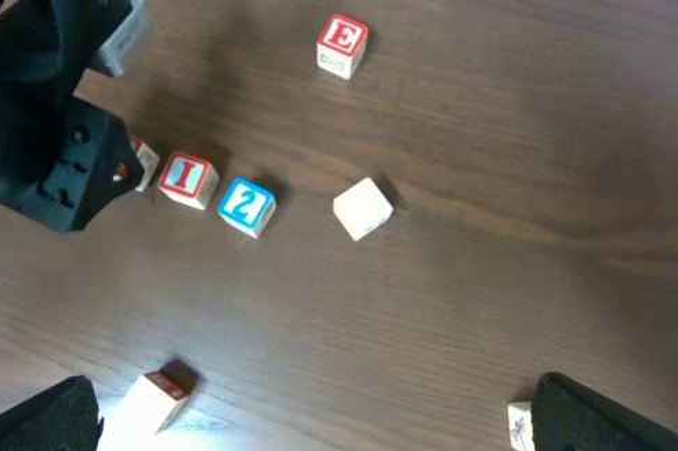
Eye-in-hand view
- If the picture were mirrored vertically, on which side of the small block seen at (x=519, y=408) would the cube seen at (x=246, y=208) show up, left or right?
- left
- If the image were flipped so that left becomes right, which side of the small block seen at (x=519, y=408) would the cube seen at (x=246, y=208) be on, right or left?
- right
- Sliding a ruler held flat across the picture from its top edge downward, which of the cube seen at (x=246, y=208) or the small block seen at (x=519, y=408) does the ruler reach first?
- the cube
